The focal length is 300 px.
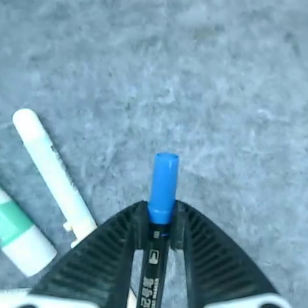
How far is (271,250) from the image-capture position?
0.164 m

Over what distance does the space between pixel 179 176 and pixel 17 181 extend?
0.090 meters

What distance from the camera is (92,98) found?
0.503 feet

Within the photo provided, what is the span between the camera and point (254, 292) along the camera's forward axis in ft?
0.260

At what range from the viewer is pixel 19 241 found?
167 mm

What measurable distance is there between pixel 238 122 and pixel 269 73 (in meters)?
0.026

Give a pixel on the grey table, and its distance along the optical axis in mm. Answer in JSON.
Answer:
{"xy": [278, 92], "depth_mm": 138}

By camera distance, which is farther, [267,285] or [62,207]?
[62,207]

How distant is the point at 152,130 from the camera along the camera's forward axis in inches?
6.03

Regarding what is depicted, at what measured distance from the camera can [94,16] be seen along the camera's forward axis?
14.1cm

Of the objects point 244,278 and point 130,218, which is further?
point 130,218

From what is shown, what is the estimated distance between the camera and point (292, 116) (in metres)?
0.140

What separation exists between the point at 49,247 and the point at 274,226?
0.408 feet

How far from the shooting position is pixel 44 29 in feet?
0.481

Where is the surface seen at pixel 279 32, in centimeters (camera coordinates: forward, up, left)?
(13.0, 5.3, -5.5)

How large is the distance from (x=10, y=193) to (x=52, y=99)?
6.1cm

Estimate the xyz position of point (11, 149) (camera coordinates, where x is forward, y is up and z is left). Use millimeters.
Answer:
(169, 3, 76)

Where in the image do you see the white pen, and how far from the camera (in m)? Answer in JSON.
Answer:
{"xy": [52, 167], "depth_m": 0.158}

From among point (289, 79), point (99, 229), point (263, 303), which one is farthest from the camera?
point (289, 79)
